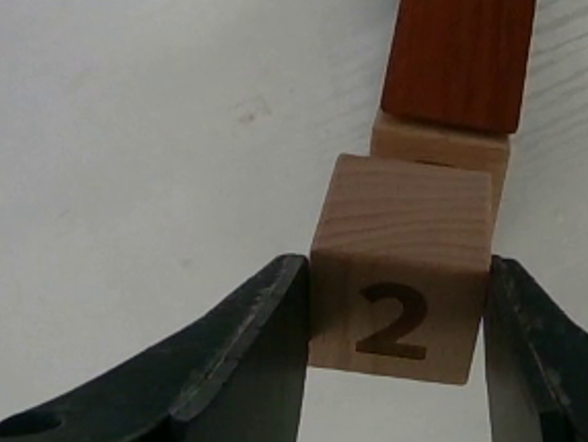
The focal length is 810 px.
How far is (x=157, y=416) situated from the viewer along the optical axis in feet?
0.265

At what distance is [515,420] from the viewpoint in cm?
9.4

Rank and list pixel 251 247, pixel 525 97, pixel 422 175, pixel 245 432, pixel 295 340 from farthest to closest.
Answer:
pixel 251 247 → pixel 525 97 → pixel 422 175 → pixel 295 340 → pixel 245 432

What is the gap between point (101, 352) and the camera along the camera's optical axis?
0.305 m

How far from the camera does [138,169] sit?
0.258m

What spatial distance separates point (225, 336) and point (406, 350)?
0.050 m

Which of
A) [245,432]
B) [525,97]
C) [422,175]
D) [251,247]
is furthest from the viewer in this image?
[251,247]

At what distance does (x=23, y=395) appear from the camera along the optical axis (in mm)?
325

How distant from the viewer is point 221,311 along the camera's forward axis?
0.118 meters

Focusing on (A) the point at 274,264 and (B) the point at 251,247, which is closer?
(A) the point at 274,264

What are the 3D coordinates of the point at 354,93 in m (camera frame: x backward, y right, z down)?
(-0.228, 0.018, -0.036)

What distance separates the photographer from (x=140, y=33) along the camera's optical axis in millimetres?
233

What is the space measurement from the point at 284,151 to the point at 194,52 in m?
0.038

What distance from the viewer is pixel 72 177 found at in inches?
10.43

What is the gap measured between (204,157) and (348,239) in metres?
0.118

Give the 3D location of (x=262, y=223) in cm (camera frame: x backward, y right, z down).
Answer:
(-25.9, -0.9, 0.0)

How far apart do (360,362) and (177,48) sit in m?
0.120

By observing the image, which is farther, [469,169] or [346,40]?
[346,40]

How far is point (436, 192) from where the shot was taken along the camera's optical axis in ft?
0.487

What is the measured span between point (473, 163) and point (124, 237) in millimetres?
142

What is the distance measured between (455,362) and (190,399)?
72 millimetres

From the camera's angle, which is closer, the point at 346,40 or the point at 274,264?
the point at 274,264

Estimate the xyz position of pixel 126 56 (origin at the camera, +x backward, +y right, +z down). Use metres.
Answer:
(-0.237, -0.047, -0.047)
